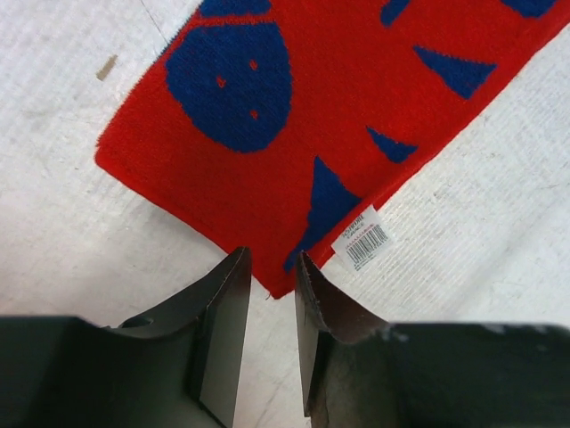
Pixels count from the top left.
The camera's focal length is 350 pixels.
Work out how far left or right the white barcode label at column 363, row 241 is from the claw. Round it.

2 in right

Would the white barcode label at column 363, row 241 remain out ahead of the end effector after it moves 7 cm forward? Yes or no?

no

